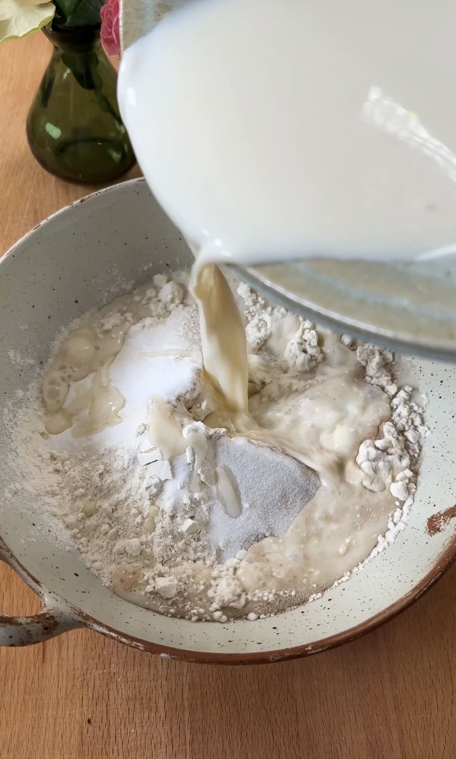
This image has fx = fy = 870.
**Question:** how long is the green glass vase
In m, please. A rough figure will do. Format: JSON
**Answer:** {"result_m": 0.10}

